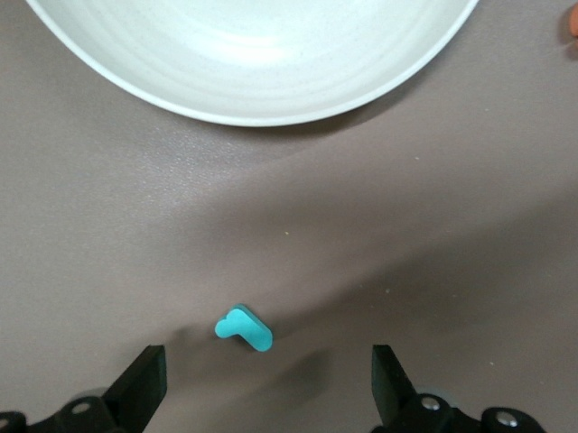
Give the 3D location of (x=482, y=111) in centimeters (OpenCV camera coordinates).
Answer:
(9.3, -5.3, 16.9)

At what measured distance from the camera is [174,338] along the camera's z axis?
0.556 feet

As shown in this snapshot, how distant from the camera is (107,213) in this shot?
0.16m

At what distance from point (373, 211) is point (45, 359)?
0.17m

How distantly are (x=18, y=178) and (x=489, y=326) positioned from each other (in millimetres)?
240

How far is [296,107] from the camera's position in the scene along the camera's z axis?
150mm

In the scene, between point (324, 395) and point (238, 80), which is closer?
point (238, 80)

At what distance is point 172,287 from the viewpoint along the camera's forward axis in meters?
0.17

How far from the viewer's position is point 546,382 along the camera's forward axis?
0.18 m

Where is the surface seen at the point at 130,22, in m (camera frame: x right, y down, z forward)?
(-0.069, -0.085, 0.149)

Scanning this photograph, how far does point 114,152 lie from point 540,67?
0.21 m

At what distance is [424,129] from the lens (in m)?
0.17

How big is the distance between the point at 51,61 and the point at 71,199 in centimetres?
6.2

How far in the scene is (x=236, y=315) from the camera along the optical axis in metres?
0.17

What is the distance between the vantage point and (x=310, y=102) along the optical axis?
0.494 feet

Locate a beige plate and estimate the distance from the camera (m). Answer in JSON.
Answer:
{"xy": [272, 46], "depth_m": 0.156}

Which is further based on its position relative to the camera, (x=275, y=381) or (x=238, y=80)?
(x=275, y=381)
